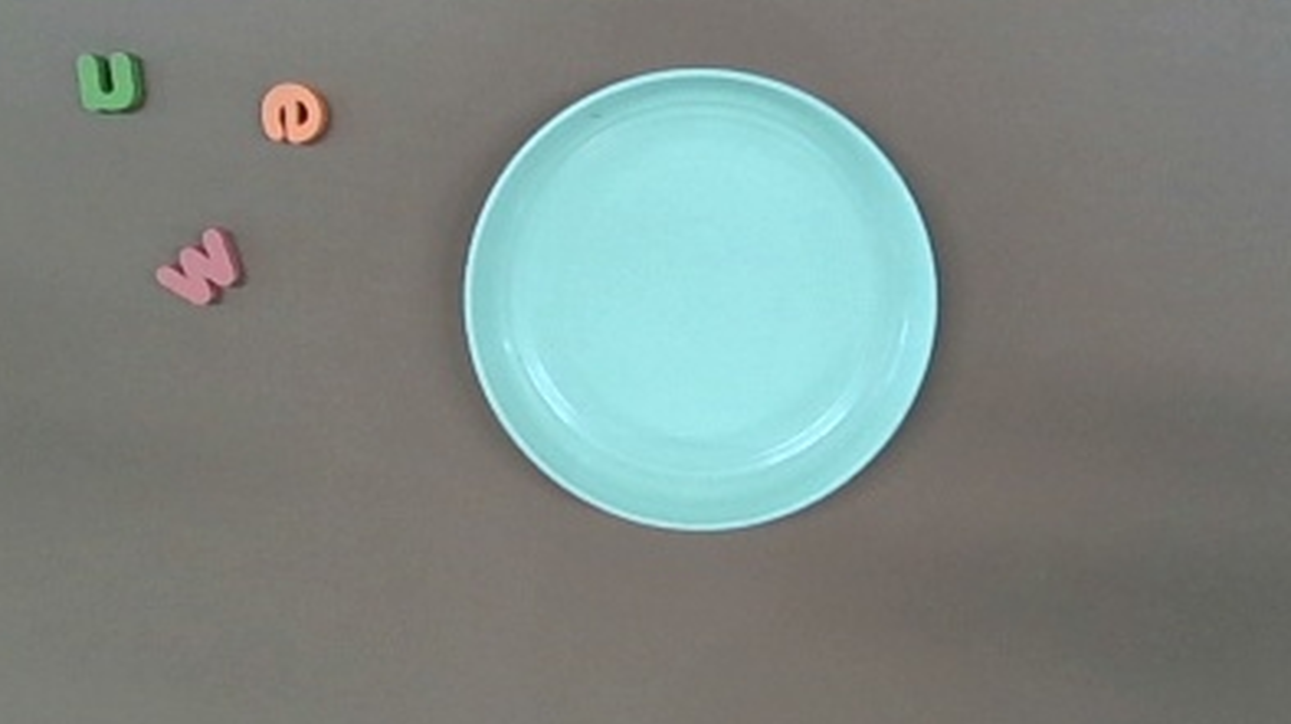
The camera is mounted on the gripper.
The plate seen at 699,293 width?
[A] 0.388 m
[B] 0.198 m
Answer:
[B]
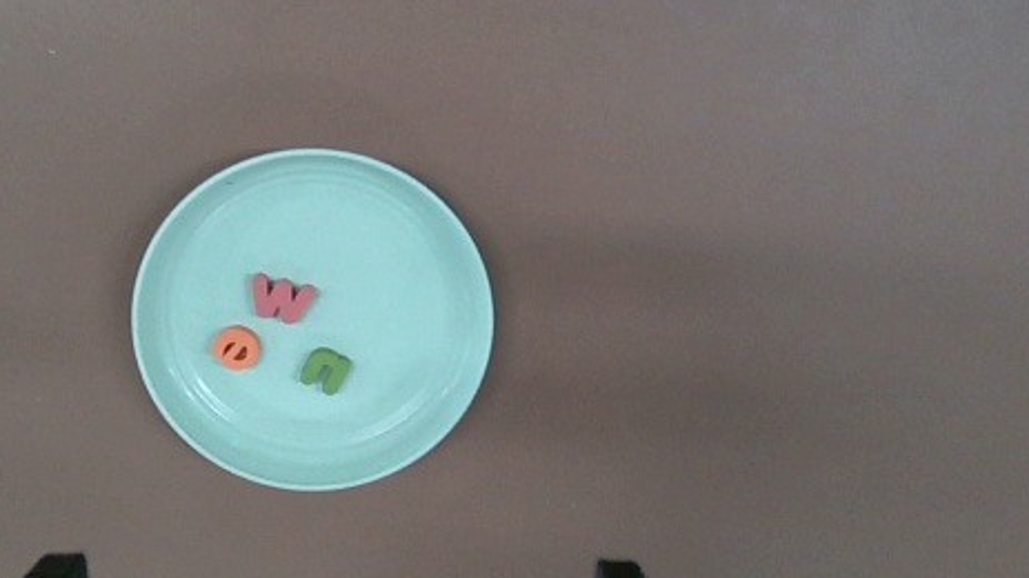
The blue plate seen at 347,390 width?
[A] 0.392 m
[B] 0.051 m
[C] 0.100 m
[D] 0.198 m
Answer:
[D]
